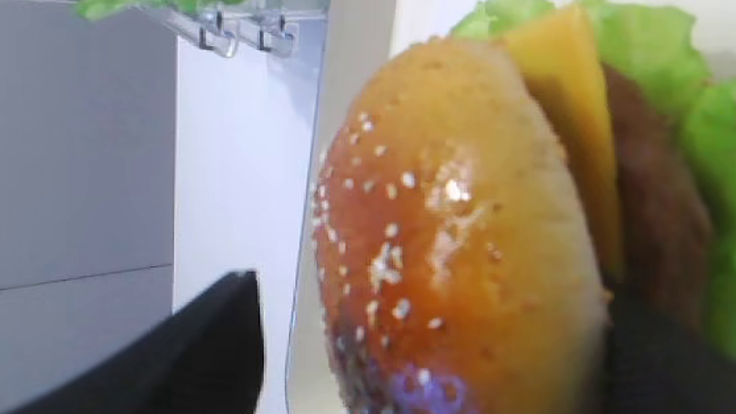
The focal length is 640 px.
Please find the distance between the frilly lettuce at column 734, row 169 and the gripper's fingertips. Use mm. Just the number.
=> 69
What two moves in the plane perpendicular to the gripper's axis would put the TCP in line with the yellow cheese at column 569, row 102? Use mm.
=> right 27 and up 44
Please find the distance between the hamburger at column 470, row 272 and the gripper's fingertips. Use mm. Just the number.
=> 36
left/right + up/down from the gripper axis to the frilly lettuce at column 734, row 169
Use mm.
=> right 61 and up 29
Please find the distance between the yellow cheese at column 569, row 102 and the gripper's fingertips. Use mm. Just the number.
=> 52
